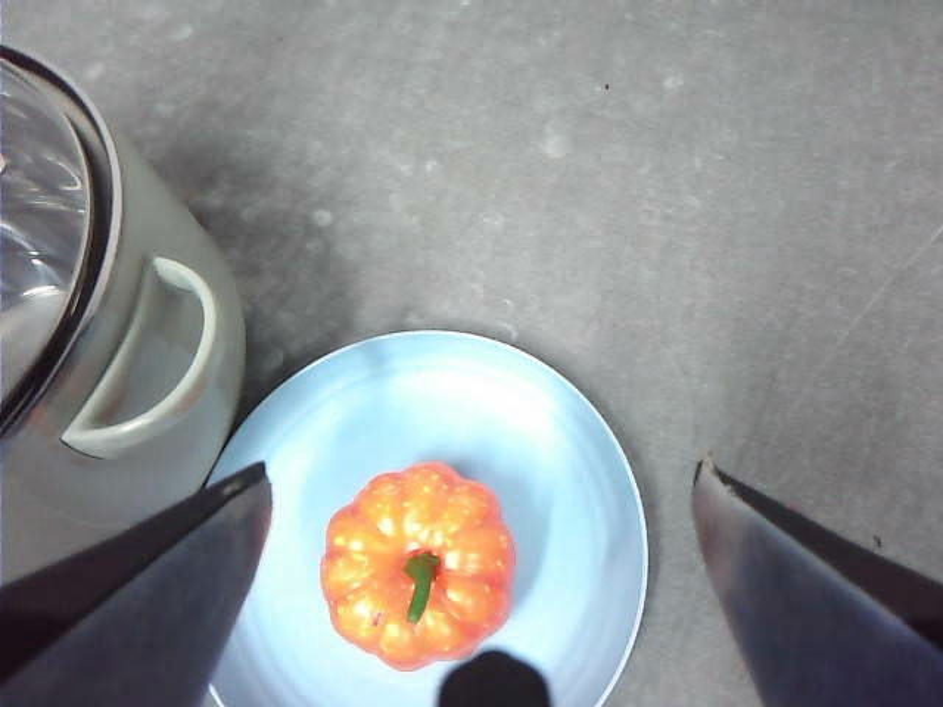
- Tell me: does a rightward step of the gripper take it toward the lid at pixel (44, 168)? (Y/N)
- N.
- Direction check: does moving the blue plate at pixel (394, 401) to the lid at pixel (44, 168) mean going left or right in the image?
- Left.
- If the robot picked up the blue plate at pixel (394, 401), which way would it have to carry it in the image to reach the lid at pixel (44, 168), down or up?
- Up.
